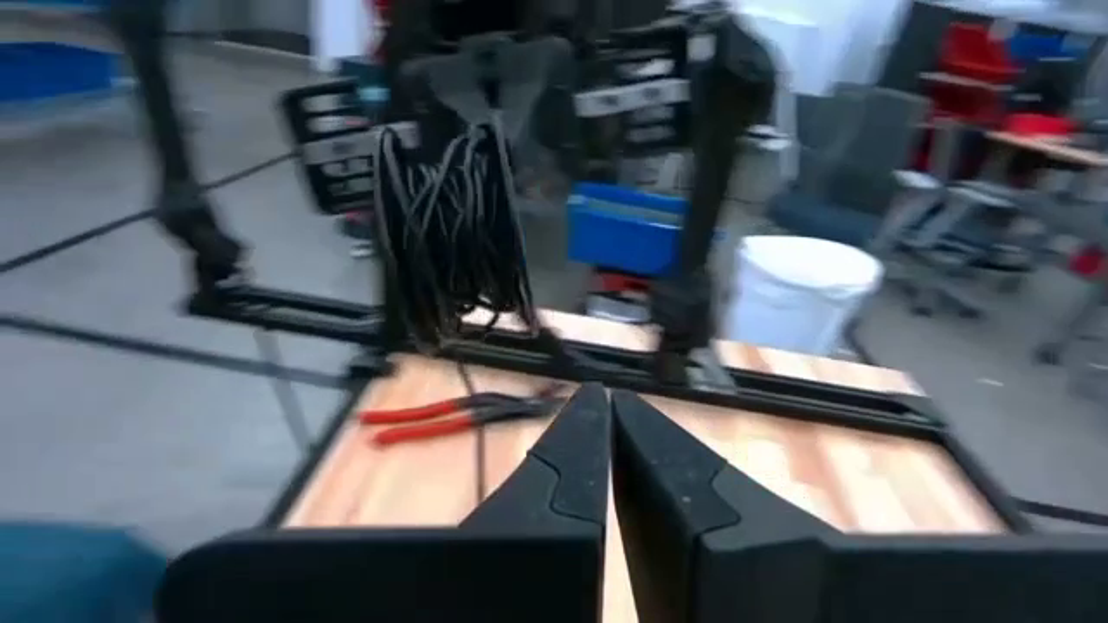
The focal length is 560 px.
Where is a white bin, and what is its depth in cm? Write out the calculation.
Pixel: (805, 277)
Edge pixels: (736, 283), (860, 304)
Size in the image = √((860 - 736)² + (304 - 283)²) = 126 px
Physical size ≈ 40.5 cm
Depth = focal length × physical size / size in the image = 560 × 40.5 / 126 = 180.0 cm
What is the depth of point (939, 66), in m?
3.94
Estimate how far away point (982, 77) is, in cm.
391.5
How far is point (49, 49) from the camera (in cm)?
345.3
